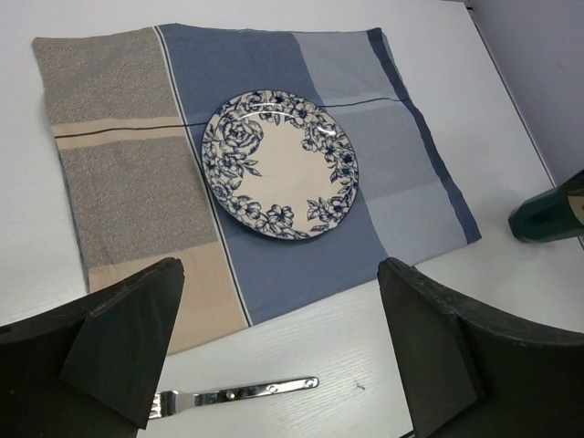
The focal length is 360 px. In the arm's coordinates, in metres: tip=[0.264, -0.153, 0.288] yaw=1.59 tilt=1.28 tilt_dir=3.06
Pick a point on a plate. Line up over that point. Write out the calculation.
Plate: pixel (280, 168)
Going straight down, the gripper lands at: (207, 324)
Error right in the picture: about 0.077 m
Error up in the picture: about 0.202 m
Picture right, in the arm's axes = (cos(yaw), sin(yaw)) = (cos(1.59), sin(1.59)) = (-0.019, 1.000)
Picture up, in the arm's axes = (-sin(yaw), cos(yaw)) = (-1.000, -0.019)
Move = error right * picture right + error up * picture up = 0.077 * (-0.019, 1.000) + 0.202 * (-1.000, -0.019) = (-0.203, 0.073) m
Goal = tip + move = (0.264, -0.153) + (-0.203, 0.073) = (0.061, -0.080) m
Distance to move = sqrt((-0.203)^2 + 0.073^2) = 0.216 m
Lined up to begin with (within 0.02 m)? 0.216 >= 0.02, so no
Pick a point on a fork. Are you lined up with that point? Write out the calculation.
Fork: pixel (169, 403)
Going straight down, the gripper lands at: (207, 324)
Error right in the picture: about -0.030 m
Error up in the picture: about -0.077 m
Picture right, in the arm's axes = (cos(yaw), sin(yaw)) = (cos(1.59), sin(1.59)) = (-0.019, 1.000)
Picture up, in the arm's axes = (-sin(yaw), cos(yaw)) = (-1.000, -0.019)
Move = error right * picture right + error up * picture up = -0.030 * (-0.019, 1.000) + (-0.077) * (-1.000, -0.019) = (0.078, -0.029) m
Goal = tip + move = (0.264, -0.153) + (0.078, -0.029) = (0.342, -0.182) m
Distance to move = sqrt(0.078^2 + (-0.029)^2) = 0.083 m
Lined up (within 0.02 m)? 0.083 >= 0.02, so no
